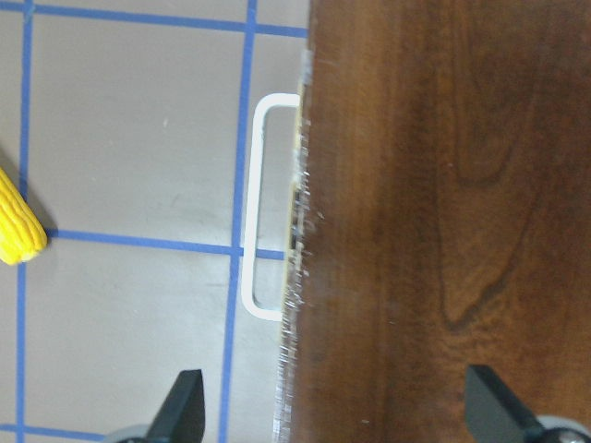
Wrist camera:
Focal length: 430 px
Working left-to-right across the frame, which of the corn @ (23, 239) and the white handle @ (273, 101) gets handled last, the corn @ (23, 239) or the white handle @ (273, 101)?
the white handle
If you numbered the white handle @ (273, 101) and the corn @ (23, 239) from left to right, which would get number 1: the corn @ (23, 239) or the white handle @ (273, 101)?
the corn
